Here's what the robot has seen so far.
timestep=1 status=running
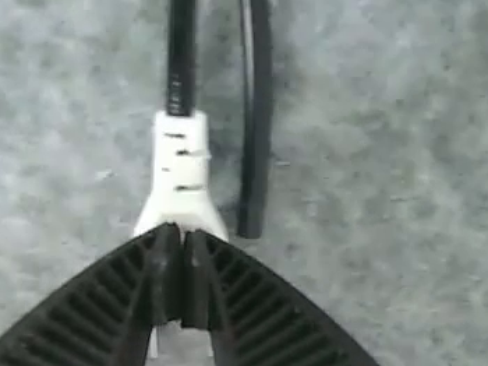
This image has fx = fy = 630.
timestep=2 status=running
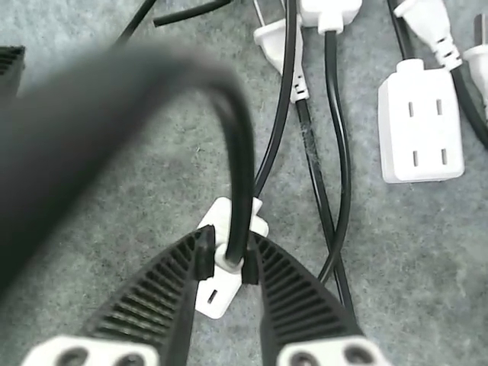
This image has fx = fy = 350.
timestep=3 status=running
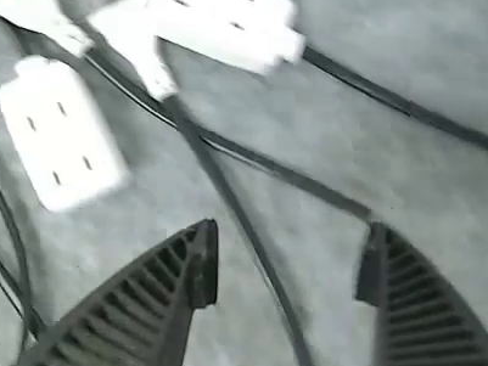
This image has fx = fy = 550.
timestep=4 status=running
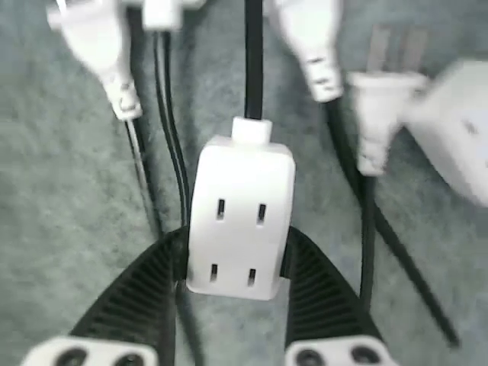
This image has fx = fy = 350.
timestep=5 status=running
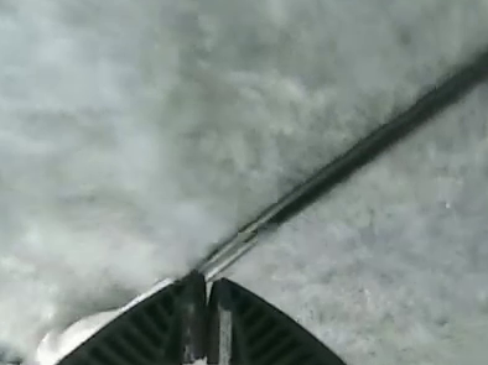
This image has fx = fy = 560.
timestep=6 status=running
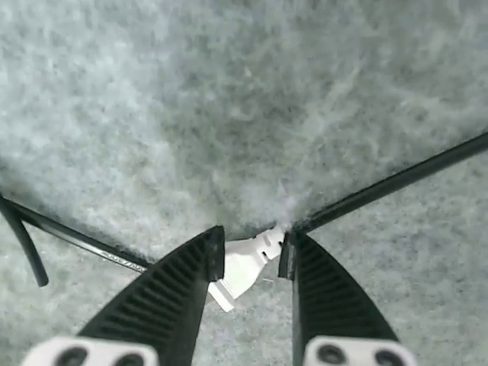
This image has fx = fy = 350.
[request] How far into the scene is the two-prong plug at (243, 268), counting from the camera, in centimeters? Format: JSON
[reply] {"estimate_cm": 12.9}
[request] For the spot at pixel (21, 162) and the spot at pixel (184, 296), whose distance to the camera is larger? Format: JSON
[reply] {"estimate": "spot at pixel (21, 162)"}
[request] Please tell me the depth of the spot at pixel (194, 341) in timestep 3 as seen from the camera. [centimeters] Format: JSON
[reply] {"estimate_cm": 21.8}
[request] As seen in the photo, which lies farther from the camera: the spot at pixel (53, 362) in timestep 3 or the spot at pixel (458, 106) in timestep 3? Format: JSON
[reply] {"estimate": "spot at pixel (458, 106) in timestep 3"}
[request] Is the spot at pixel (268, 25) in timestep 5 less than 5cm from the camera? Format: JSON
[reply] {"estimate": false}
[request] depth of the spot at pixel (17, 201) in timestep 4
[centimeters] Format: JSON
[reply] {"estimate_cm": 16.3}
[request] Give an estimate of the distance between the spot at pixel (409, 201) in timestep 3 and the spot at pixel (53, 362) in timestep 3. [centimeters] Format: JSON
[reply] {"estimate_cm": 16.2}
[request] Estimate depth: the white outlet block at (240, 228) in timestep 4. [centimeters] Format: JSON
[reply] {"estimate_cm": 11.3}
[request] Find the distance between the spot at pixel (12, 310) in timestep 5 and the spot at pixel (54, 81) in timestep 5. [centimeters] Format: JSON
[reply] {"estimate_cm": 6.8}
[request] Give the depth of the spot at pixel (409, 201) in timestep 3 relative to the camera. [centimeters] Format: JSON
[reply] {"estimate_cm": 21.8}
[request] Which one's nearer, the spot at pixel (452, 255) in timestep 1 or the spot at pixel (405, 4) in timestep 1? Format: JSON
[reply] {"estimate": "spot at pixel (405, 4) in timestep 1"}
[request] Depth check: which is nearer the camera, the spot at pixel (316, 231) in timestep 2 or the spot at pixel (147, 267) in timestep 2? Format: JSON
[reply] {"estimate": "spot at pixel (147, 267) in timestep 2"}
